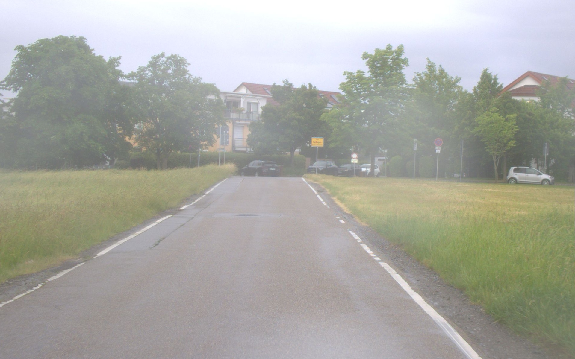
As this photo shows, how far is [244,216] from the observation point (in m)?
26.7

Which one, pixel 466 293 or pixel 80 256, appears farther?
pixel 80 256

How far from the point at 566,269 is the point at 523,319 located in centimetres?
190

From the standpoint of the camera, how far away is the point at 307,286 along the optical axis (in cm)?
1254

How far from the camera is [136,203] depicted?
79.4 feet

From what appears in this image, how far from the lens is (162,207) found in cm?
2928

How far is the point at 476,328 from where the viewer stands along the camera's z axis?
991cm

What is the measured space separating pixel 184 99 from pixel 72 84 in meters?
8.60

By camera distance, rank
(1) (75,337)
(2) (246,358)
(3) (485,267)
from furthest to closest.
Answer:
(3) (485,267)
(1) (75,337)
(2) (246,358)

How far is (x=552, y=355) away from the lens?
27.7 ft

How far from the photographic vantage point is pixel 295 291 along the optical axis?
11.9 meters

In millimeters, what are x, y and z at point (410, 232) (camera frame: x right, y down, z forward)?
(2347, 1058, 19344)

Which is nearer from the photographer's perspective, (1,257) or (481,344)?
(481,344)

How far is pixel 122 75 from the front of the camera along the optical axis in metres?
78.8

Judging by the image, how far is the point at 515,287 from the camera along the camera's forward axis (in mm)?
11437

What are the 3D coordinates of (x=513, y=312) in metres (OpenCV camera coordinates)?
(2.19, 1.30, 9.89)

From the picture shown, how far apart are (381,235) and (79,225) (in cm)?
699

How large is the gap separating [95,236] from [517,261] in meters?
9.26

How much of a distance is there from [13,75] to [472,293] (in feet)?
229

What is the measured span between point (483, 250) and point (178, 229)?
346 inches

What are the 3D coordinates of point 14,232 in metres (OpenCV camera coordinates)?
(-3.79, 0.78, 14.36)

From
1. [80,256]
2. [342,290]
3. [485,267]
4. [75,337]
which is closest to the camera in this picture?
[75,337]

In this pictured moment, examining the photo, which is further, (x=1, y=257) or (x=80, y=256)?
(x=80, y=256)
